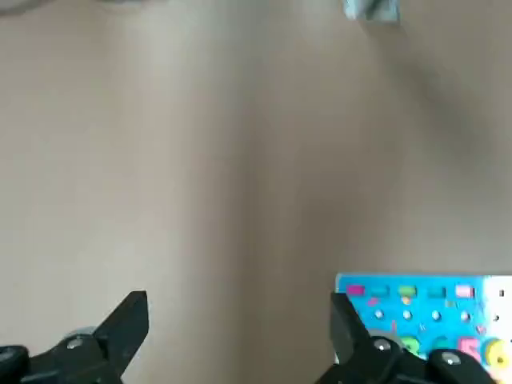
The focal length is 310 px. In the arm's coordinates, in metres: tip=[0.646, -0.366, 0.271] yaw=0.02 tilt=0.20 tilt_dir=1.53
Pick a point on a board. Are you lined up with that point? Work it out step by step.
Board: pixel (461, 312)
Where the gripper would land: (252, 246)
Offset right in the picture: about 0.282 m
Offset up in the picture: about -0.090 m
Picture right, in the arm's axes = (cos(yaw), sin(yaw)) = (cos(0.02), sin(0.02)) = (1.000, 0.020)
Picture up, in the arm's axes = (-sin(yaw), cos(yaw)) = (-0.020, 1.000)
Move = offset right * picture right + offset up * picture up = 0.282 * (1.000, 0.020) + (-0.090) * (-0.020, 1.000) = (0.284, -0.084) m
Target = tip + move = (0.646, -0.366) + (0.284, -0.084) = (0.930, -0.450) m
Length of the move = sqrt(0.284^2 + (-0.084)^2) = 0.296 m
Lined up (within 0.02 m)? 0.296 >= 0.02, so no
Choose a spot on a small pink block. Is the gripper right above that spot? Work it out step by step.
Small pink block: pixel (354, 290)
Where the gripper would land: (252, 246)
Offset right in the picture: about 0.139 m
Offset up in the picture: about -0.059 m
Picture right, in the arm's axes = (cos(yaw), sin(yaw)) = (cos(0.02), sin(0.02)) = (1.000, 0.020)
Picture up, in the arm's axes = (-sin(yaw), cos(yaw)) = (-0.020, 1.000)
Move = offset right * picture right + offset up * picture up = 0.139 * (1.000, 0.020) + (-0.059) * (-0.020, 1.000) = (0.140, -0.056) m
Target = tip + move = (0.646, -0.366) + (0.140, -0.056) = (0.786, -0.422) m
Length of the move = sqrt(0.140^2 + (-0.056)^2) = 0.151 m
Lined up (within 0.02 m)? 0.151 >= 0.02, so no
